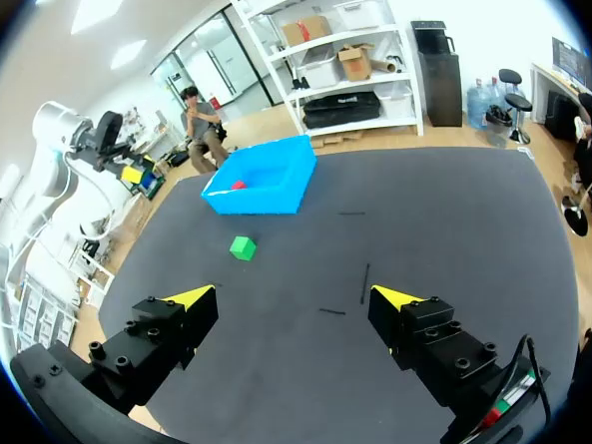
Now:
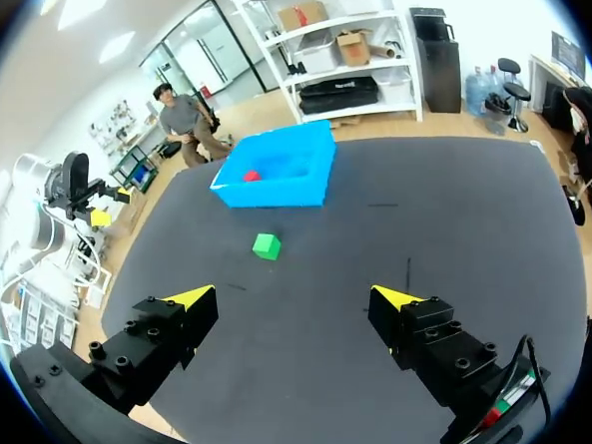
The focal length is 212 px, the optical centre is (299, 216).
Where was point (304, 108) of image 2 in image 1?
[308, 122]
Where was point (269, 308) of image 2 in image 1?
[240, 304]
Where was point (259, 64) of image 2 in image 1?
[266, 78]
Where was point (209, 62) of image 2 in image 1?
[218, 74]
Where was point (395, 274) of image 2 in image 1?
[358, 280]
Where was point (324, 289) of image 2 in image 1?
[289, 289]
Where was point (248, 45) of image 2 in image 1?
[255, 59]
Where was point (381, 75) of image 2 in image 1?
[383, 89]
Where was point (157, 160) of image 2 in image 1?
[164, 168]
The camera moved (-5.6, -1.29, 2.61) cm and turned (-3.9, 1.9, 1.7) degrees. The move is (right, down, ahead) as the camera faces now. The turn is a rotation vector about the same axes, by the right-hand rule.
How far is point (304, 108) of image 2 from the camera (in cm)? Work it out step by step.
Same point in image 1: (308, 122)
Lens distortion: too large to triangulate
Depth ~ 174.5 cm
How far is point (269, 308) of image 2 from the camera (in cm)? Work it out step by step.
Same point in image 1: (240, 304)
Lens distortion: too large to triangulate
Depth ~ 28.4 cm
